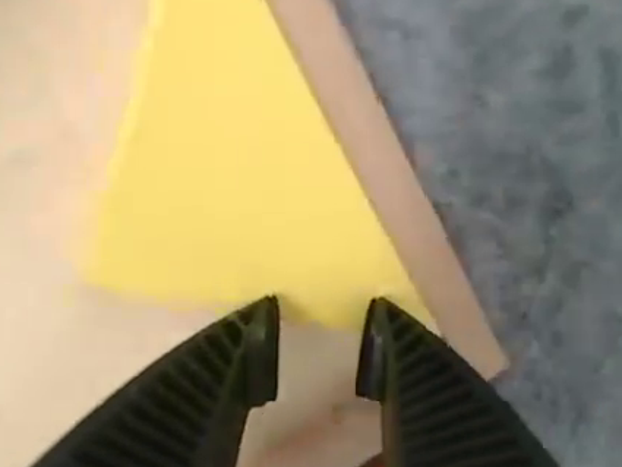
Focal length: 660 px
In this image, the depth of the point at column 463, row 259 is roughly 13.4 centimeters.
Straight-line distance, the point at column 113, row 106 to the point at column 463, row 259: 7.3 centimeters.
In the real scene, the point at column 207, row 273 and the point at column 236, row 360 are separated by 1.9 centimeters, point to point.
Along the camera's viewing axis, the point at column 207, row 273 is 11.8 centimeters out.
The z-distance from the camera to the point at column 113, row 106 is 10.8 centimeters.
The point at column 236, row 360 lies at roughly 10.6 centimeters from the camera.
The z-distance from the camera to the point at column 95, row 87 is 10.7 centimeters.
